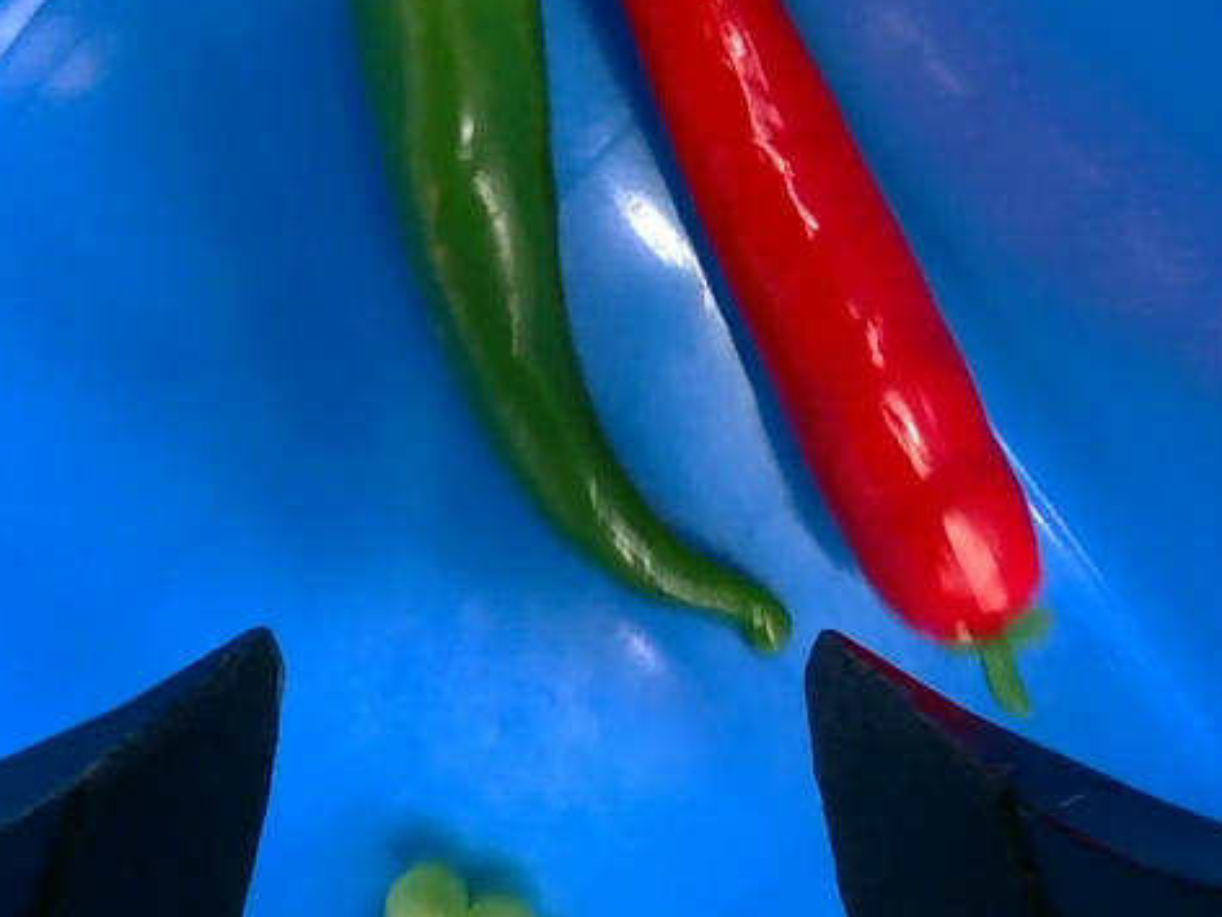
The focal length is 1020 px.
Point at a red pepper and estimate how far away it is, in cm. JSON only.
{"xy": [860, 356], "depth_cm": 17.3}
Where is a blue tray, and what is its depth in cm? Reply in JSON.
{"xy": [78, 395], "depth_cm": 19.9}
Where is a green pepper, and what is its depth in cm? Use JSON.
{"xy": [454, 32], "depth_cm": 15.4}
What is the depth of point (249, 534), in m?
0.210
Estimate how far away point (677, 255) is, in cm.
19.0
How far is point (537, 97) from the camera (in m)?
0.161
